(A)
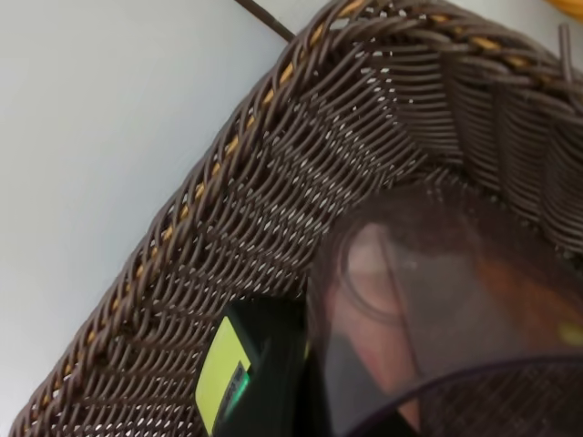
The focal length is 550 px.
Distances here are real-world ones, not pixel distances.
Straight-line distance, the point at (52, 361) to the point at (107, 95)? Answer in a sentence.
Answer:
The distance from the point at (52, 361) to the point at (107, 95) is 5.8 inches.
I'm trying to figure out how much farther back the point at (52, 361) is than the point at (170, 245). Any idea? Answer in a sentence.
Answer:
Measured from the camera, the point at (52, 361) sits behind the point at (170, 245) by 3.0 inches.
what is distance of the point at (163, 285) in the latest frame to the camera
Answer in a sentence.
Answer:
From where the picture was taken, the point at (163, 285) in the latest frame is about 9.3 inches away.
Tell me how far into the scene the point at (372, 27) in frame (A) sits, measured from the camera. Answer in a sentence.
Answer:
The point at (372, 27) in frame (A) lies at roughly 7.7 inches from the camera.
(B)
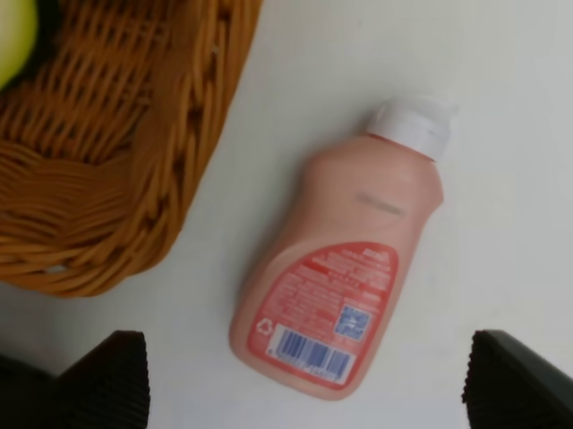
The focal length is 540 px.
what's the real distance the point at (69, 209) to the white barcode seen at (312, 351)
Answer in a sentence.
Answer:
The estimated distance from the white barcode seen at (312, 351) to the point at (69, 209) is 3.6 inches.
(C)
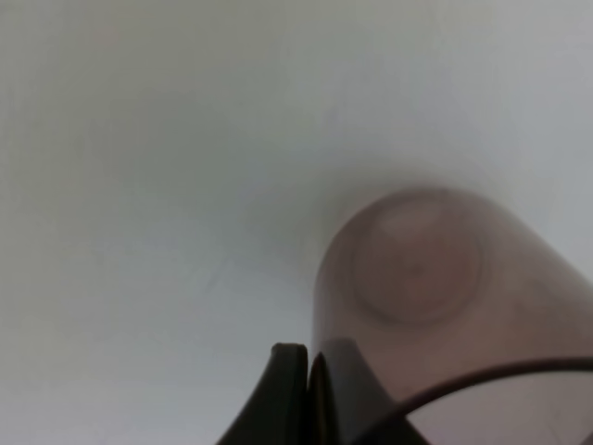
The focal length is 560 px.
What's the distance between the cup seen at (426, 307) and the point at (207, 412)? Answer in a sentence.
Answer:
The vector from the cup seen at (426, 307) to the point at (207, 412) has a length of 3.1 inches.
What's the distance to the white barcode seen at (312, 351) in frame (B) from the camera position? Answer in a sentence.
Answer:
The white barcode seen at (312, 351) in frame (B) is at a depth of 7.2 inches.
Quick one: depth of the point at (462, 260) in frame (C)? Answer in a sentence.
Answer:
By my estimate, the point at (462, 260) in frame (C) is 6.7 inches from the camera.
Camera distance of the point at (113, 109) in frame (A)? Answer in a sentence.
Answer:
By my estimate, the point at (113, 109) in frame (A) is 10.2 inches from the camera.
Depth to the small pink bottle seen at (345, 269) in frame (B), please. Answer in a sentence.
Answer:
From the lens, the small pink bottle seen at (345, 269) in frame (B) is about 7.1 inches away.
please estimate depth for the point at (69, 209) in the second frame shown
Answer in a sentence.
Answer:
The photo places the point at (69, 209) in the second frame shown at a depth of 6.6 inches.
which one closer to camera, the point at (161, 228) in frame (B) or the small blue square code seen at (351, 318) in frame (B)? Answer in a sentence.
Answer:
Of the point at (161, 228) in frame (B) and the small blue square code seen at (351, 318) in frame (B), nearest the camera position is the point at (161, 228) in frame (B).
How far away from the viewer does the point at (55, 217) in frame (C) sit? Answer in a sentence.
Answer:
The point at (55, 217) in frame (C) is at a depth of 6.0 inches.
